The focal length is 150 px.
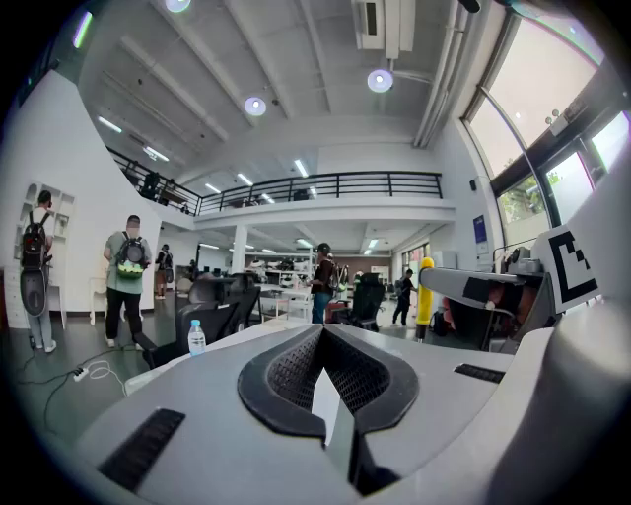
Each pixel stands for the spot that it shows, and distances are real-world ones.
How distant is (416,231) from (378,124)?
3575mm

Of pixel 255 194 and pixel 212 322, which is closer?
pixel 212 322

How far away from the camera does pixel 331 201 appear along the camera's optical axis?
128.38 inches

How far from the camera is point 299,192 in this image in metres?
3.889

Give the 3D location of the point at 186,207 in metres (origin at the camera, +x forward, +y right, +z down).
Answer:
(4.045, -4.603, -1.541)

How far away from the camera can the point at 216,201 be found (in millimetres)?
4377

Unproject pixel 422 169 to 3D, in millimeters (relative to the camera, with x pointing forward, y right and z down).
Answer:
(3206, 2719, -2206)

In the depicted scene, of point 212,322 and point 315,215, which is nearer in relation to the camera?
point 212,322

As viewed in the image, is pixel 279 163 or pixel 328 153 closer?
pixel 328 153

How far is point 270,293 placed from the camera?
4.209 m

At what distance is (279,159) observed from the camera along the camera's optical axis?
4.713m

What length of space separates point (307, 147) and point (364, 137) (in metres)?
1.731

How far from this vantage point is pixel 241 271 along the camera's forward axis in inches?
139.98

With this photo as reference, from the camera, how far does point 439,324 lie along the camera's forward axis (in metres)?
2.432

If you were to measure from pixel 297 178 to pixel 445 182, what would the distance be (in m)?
3.841

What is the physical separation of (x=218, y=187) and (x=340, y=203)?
5.509 meters

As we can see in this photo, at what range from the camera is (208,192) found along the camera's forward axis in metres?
5.346

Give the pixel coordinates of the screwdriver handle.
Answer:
(424, 295)
